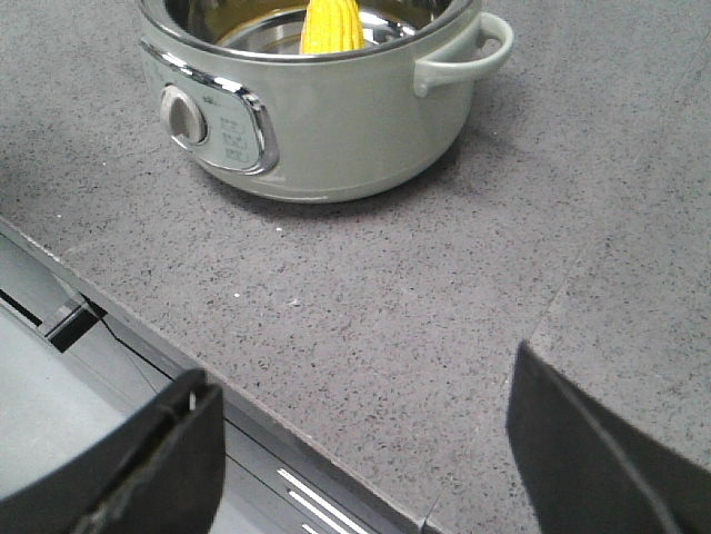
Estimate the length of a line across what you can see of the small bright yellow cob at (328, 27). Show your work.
Real size ≈ 4.4 cm
Edge pixels: (303, 27), (361, 27)
Size in pixels = 361 - 303 = 58 px
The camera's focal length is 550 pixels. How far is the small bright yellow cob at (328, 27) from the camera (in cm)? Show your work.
Depth = focal length * real size / size in pixels = 550 * 4.4 / 58 = 41.7 cm
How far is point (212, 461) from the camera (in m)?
0.109
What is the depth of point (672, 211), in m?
0.409
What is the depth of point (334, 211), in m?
0.418
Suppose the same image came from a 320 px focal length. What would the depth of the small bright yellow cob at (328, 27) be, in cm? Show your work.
Depth = focal length * real size / size in pixels = 320 * 4.4 / 58 = 24.3 cm
